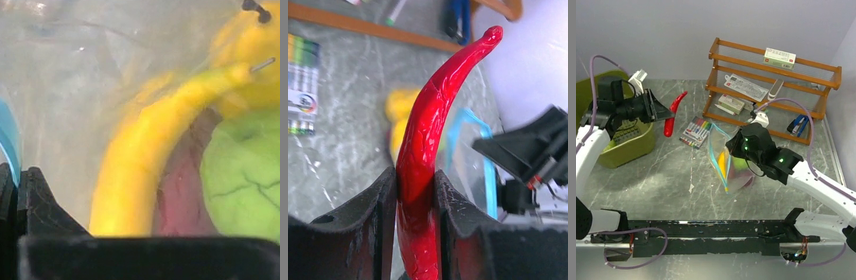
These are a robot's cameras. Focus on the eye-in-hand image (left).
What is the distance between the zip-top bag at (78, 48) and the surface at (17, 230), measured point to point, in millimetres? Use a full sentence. A string stretched from the zip-top bag at (78, 48) to the surface at (17, 230) would measure 258 mm.
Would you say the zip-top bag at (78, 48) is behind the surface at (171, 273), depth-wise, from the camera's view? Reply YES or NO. YES
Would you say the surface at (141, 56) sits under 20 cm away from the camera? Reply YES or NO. NO
